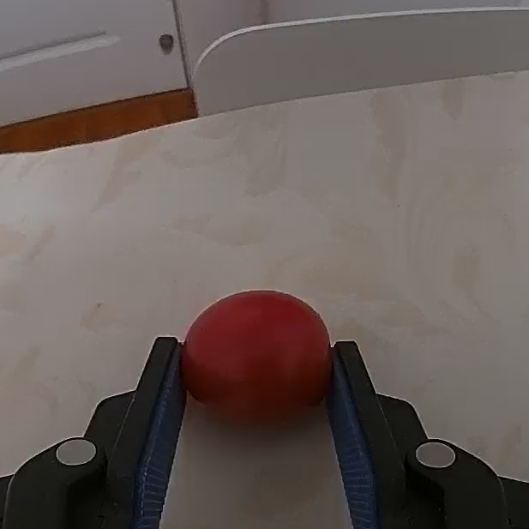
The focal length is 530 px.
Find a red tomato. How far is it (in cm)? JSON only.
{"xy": [258, 359], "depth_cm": 10.2}
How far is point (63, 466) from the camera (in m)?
0.07
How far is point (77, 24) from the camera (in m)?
1.03
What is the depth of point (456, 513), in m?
0.06
